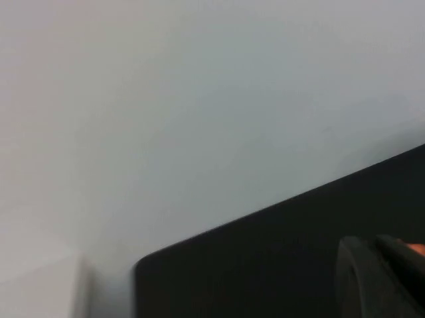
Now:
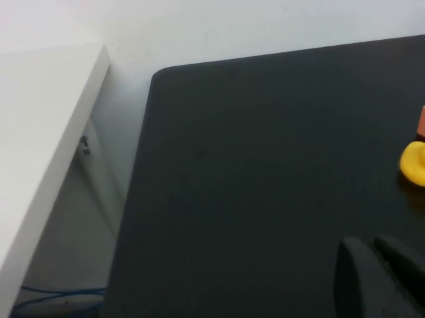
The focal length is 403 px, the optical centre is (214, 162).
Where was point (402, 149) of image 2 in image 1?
hidden
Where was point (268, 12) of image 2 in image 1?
[235, 186]
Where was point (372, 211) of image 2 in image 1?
out of view
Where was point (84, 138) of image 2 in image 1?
out of view
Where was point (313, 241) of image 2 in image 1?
out of view
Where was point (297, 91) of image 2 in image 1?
[281, 254]
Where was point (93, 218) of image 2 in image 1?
out of view
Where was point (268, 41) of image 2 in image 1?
[242, 208]
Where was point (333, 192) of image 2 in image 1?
out of view
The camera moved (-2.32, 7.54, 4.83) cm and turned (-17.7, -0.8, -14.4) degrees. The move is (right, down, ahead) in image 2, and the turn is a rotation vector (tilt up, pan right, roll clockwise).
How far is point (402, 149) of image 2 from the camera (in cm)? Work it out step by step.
Match in image 1: hidden, so can't triangulate
Depth by eye ≈ 46.9 cm
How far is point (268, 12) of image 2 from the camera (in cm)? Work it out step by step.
Match in image 1: (235, 186)
Lens distortion: small
With the camera's turn undone = (235, 186) rotated by (17.7, 0.8, 14.4) degrees = (250, 66)
Disparity in y = 66 - 12 = 54 px
Pixels from centre = 66 - 162 = -96 px
Depth = (focal length * move down - pixels from centre * move ahead) / disparity = (403 * 7.54 - (-96) * 4.83) / 54 = (3038.62 - (-463.68)) / 54 = 3502.3 / 54 = 64.9 cm
